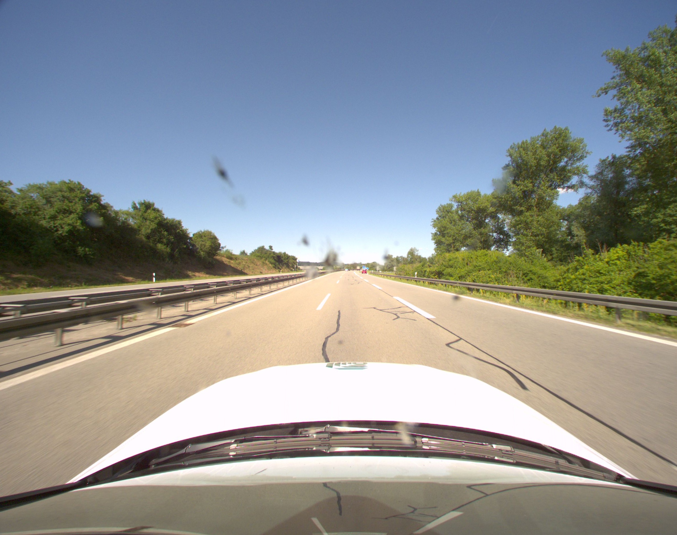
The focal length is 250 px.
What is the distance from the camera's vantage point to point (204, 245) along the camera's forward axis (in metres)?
45.9

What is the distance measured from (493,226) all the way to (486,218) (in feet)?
10.2

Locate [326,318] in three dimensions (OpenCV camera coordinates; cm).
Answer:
(-53, 159, 786)

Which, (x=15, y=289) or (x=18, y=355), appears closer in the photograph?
(x=18, y=355)

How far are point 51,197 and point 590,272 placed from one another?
147ft

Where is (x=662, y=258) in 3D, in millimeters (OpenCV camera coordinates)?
(16597, -398, 13161)

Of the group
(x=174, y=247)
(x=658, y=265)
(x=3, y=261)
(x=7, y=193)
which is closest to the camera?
(x=658, y=265)

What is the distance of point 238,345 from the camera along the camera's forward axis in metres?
5.08

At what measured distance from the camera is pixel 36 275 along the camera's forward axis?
66.0ft

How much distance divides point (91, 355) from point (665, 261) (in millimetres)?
20964

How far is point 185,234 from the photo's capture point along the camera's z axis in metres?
45.8

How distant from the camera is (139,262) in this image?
32.8 m

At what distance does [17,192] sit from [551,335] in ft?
146

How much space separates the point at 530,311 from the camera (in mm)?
8922

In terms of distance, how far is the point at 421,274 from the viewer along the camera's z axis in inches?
2214

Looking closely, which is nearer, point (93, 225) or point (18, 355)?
point (18, 355)

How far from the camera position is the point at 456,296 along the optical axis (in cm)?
1382

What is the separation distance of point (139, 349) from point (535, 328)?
29.2ft

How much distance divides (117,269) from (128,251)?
175 inches

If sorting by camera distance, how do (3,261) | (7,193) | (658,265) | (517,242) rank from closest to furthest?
(658,265), (3,261), (7,193), (517,242)

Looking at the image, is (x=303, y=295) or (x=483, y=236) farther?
(x=483, y=236)

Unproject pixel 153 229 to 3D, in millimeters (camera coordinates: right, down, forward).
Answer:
(-27184, -5150, 36346)

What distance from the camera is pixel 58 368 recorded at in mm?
3992
